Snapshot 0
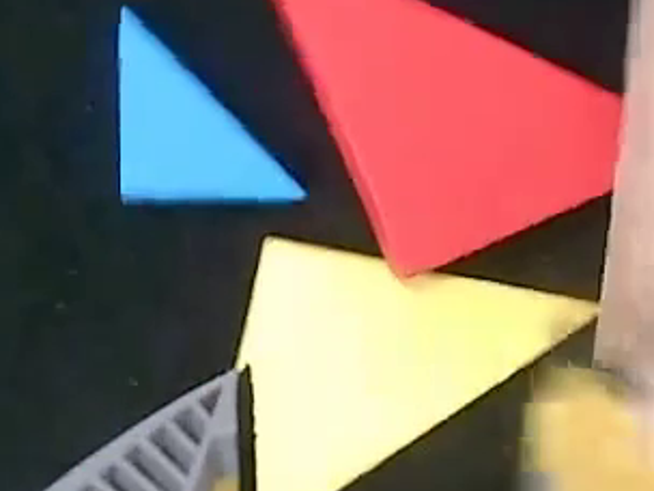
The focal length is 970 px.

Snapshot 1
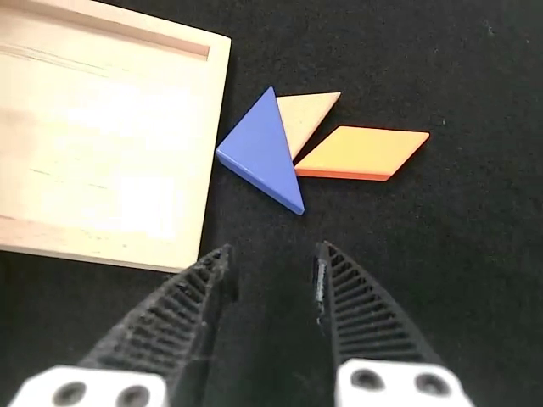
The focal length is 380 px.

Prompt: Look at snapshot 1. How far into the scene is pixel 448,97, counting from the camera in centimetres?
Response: 21.3 centimetres

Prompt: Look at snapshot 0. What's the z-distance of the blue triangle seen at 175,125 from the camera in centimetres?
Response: 18.8 centimetres

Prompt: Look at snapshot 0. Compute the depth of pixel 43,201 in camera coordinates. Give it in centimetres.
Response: 19.6 centimetres

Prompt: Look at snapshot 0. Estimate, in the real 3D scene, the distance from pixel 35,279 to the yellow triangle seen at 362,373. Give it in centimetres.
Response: 6.9 centimetres

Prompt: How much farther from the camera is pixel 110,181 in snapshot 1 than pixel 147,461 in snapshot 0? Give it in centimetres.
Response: 5.0 centimetres

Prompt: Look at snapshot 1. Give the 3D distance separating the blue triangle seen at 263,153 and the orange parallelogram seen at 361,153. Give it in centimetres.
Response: 4.7 centimetres

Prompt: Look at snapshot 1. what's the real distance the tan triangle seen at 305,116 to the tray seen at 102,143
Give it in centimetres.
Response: 9.3 centimetres

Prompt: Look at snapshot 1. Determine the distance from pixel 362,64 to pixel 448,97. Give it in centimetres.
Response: 5.1 centimetres

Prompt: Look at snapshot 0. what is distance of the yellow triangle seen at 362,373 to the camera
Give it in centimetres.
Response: 19.7 centimetres

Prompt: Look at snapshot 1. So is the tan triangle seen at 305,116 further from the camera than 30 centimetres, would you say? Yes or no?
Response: no

